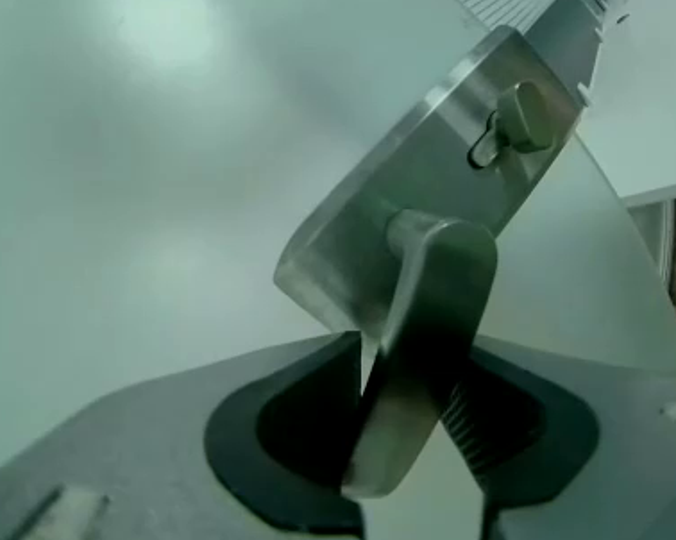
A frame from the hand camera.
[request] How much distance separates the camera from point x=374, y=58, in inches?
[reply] 13 inches
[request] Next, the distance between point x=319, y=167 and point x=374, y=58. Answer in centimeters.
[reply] 21 centimeters
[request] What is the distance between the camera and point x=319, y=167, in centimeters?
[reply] 33 centimeters
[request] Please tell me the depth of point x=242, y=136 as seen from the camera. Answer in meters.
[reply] 0.31 meters
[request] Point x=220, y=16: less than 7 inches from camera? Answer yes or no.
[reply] no
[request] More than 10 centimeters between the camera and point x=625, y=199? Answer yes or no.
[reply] yes
